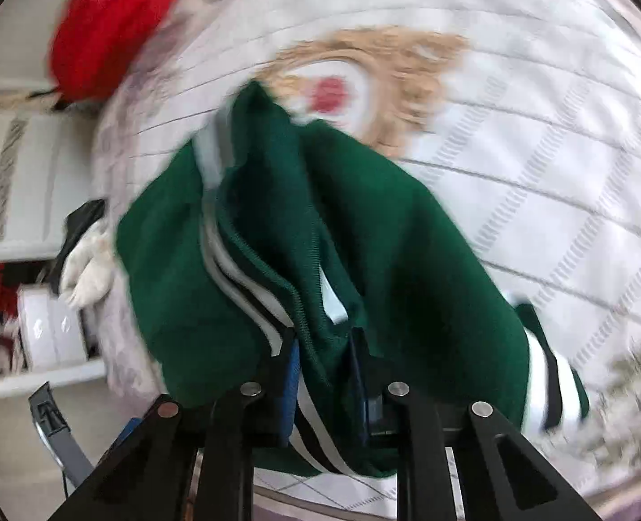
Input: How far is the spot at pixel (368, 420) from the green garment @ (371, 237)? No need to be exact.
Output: ~8 cm
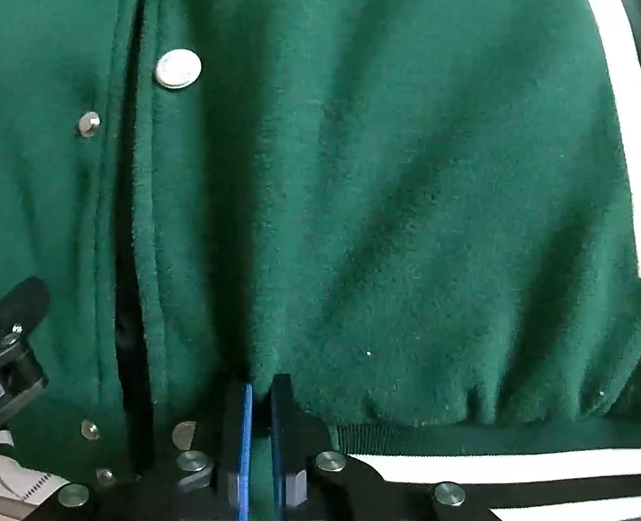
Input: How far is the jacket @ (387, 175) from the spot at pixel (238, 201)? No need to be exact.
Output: ~4 cm
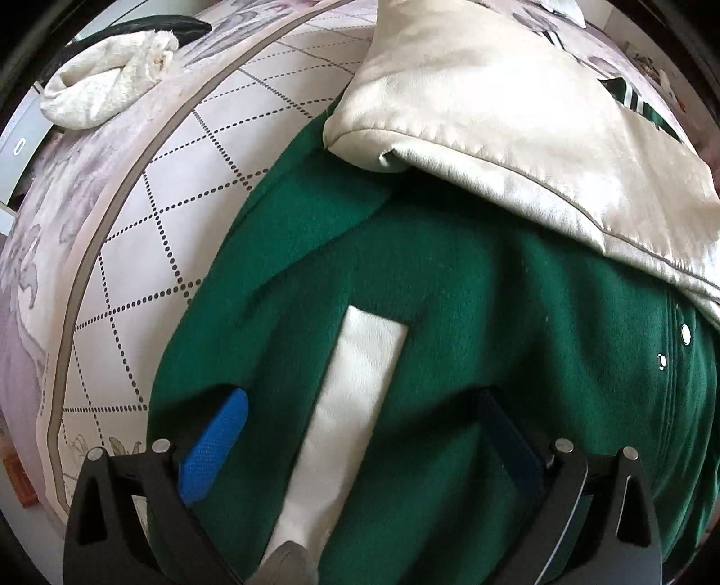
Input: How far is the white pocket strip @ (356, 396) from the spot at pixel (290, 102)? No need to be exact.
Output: ~22 cm
